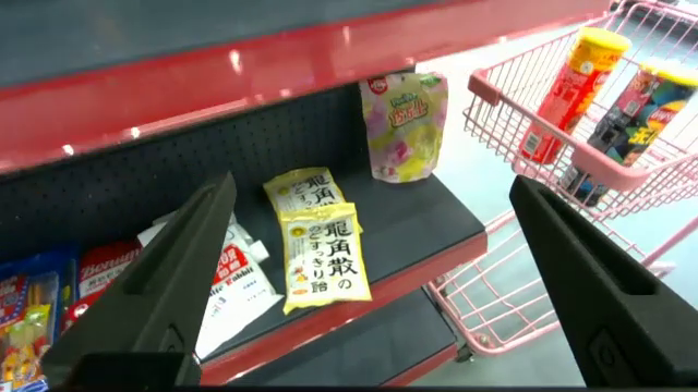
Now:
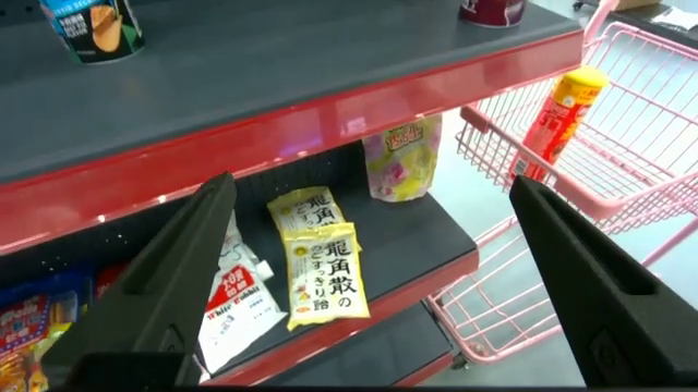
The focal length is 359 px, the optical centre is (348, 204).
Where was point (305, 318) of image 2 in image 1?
[303, 301]
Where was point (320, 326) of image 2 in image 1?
[318, 308]
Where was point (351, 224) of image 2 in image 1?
[352, 205]
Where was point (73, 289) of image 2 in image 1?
[55, 269]
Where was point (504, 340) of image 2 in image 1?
[511, 331]
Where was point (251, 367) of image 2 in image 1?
[244, 352]
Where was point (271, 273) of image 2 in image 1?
[266, 255]
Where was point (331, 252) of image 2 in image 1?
[330, 232]
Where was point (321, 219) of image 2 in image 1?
[320, 199]
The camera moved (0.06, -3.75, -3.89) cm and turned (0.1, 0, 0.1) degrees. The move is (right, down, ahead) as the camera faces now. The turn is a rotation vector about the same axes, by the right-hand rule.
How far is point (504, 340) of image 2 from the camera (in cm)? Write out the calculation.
In image 1: (511, 331)
Lens distortion: small
With the camera's turn undone = (511, 331) rotated by (-0.1, 0, -0.1) degrees = (511, 331)
Shift in y = 331 − 340 = -9 px, too small to triangulate
Depth ≈ 107.1 cm
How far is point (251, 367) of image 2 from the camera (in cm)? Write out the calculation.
In image 1: (244, 352)
Lens distortion: small
With the camera's turn undone = (244, 352) rotated by (-0.1, 0, -0.1) degrees = (244, 353)
Shift in y = 353 − 367 = -14 px
Pixels from centre = 353 − 204 = 149 px
Depth = (focal length × move down − pixels from centre × move ahead) ÷ shift = (359 × (-3.75) − 149 × (-3.89)) ÷ (-14) = (-1346.25 − (-579.61)) ÷ (-14) = -766.64 ÷ (-14) = 54.8 cm
